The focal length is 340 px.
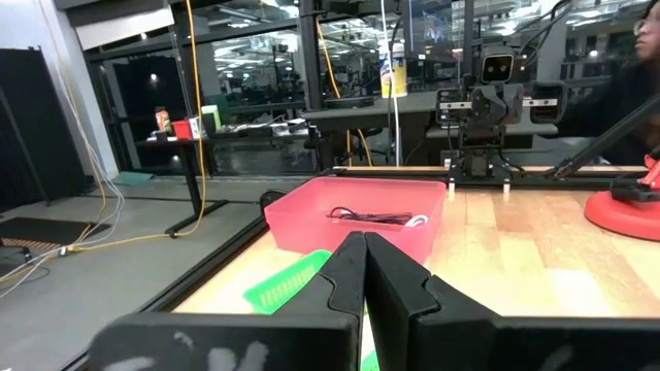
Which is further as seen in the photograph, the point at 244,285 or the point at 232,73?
the point at 232,73

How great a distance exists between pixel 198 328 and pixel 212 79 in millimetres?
4162

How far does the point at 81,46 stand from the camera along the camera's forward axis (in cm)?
382.7

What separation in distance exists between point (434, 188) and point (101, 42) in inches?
178.69

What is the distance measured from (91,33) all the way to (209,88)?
1459 millimetres

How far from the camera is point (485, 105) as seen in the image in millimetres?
518

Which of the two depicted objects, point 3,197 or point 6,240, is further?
point 3,197

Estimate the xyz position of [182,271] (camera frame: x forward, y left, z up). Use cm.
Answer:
(209.6, 95.4, -52.4)

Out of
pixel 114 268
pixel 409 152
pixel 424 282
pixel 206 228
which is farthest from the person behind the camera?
pixel 206 228

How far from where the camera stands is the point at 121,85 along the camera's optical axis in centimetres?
397.9

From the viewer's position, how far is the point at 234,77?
12.155 feet

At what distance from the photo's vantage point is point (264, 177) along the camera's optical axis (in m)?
3.842

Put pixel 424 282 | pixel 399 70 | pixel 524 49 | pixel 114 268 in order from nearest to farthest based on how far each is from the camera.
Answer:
pixel 424 282
pixel 524 49
pixel 399 70
pixel 114 268

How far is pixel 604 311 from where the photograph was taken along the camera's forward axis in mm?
334

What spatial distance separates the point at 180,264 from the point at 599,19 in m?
3.790

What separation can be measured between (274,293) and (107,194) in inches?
175.07

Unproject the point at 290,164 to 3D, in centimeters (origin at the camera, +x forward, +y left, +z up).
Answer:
(370.8, 47.5, 26.8)

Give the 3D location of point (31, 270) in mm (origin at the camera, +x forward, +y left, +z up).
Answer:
(2303, 2104, -572)

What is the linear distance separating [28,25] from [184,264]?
340.8cm

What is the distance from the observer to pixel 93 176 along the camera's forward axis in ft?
13.290

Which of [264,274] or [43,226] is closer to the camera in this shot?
[264,274]

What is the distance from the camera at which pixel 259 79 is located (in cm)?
363.4

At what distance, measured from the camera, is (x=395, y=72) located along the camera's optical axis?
1341mm
